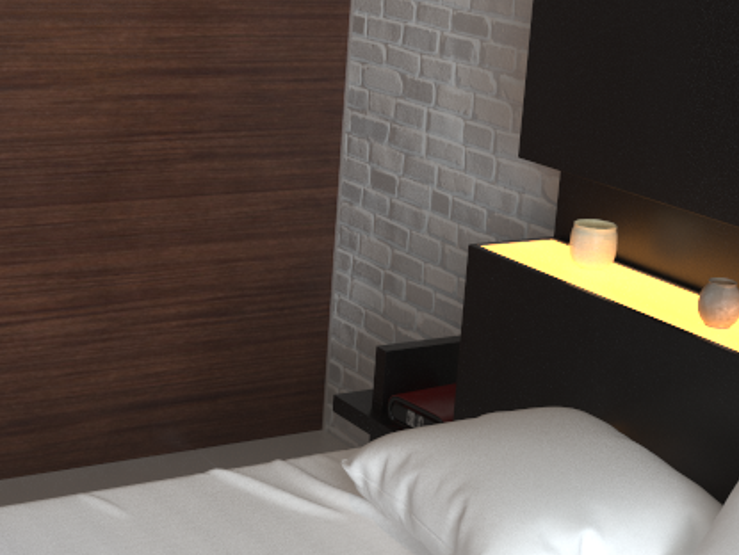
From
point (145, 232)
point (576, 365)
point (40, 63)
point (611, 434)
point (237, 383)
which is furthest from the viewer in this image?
point (237, 383)

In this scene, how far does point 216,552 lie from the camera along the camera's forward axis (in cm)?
244

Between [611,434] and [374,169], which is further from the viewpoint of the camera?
[374,169]

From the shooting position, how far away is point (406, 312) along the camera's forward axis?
3812 millimetres

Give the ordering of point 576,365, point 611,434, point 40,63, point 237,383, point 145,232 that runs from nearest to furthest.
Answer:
point 611,434 → point 576,365 → point 40,63 → point 145,232 → point 237,383

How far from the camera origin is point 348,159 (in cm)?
397

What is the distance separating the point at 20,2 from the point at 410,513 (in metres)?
1.61

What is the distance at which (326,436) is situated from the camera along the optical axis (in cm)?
415

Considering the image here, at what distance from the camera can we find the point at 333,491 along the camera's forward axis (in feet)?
8.76

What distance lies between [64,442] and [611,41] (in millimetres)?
1714

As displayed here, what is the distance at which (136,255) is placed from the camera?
148 inches

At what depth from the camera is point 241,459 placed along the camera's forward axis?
13.0 feet

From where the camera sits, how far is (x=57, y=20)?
3.49 metres

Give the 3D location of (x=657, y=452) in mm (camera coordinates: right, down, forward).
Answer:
(485, 294, 2677)

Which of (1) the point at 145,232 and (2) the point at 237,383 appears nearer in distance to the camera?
(1) the point at 145,232

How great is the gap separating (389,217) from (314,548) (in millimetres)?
1485

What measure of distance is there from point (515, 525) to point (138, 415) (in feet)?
5.90

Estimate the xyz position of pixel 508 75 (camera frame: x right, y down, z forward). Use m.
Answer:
(0.30, -0.44, 3.40)

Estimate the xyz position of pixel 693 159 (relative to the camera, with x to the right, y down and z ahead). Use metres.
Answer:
(0.55, -0.20, 2.70)

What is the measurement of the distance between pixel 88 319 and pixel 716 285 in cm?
167

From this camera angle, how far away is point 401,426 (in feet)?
11.1

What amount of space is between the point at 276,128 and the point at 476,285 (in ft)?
3.27
